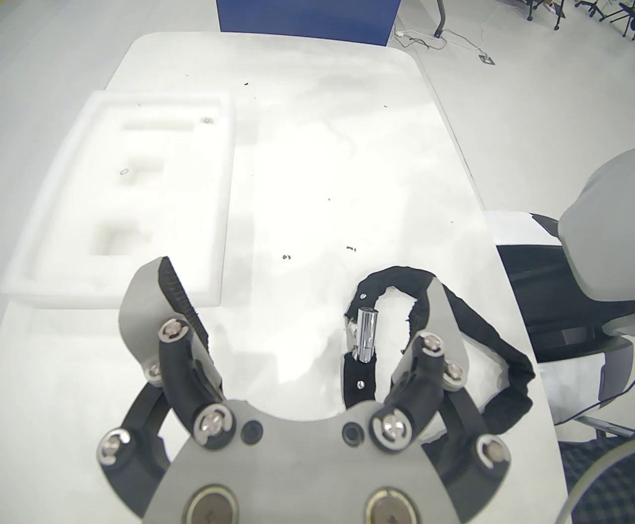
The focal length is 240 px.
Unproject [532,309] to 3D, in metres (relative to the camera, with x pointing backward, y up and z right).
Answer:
(-0.593, -0.115, 0.606)

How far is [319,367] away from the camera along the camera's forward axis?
237mm

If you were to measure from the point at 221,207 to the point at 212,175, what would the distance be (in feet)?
0.15

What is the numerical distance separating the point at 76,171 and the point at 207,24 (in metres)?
2.14

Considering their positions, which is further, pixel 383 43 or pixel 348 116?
pixel 383 43

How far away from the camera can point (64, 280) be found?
0.728 feet

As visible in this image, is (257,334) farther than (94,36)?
No

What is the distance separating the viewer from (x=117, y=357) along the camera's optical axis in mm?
217

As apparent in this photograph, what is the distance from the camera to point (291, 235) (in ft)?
0.97

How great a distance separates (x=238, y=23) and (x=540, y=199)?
1.69 metres

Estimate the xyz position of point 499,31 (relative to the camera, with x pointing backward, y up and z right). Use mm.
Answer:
(-2133, 2412, 2016)

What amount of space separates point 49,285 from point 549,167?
224.2 cm

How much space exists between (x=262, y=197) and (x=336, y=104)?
0.808ft

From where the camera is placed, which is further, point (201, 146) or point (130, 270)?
point (201, 146)

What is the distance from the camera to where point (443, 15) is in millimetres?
1726

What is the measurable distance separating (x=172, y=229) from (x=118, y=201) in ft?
0.25

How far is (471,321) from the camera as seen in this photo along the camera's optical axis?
25.3cm

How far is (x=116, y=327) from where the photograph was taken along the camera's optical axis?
0.23 metres

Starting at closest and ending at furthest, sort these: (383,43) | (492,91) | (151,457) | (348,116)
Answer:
(151,457)
(348,116)
(383,43)
(492,91)

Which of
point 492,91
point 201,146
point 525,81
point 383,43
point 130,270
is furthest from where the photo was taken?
point 525,81

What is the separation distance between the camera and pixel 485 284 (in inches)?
11.53

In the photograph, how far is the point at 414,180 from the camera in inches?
13.95

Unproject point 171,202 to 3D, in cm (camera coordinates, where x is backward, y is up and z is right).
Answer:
(-26.8, 7.3, -15.3)
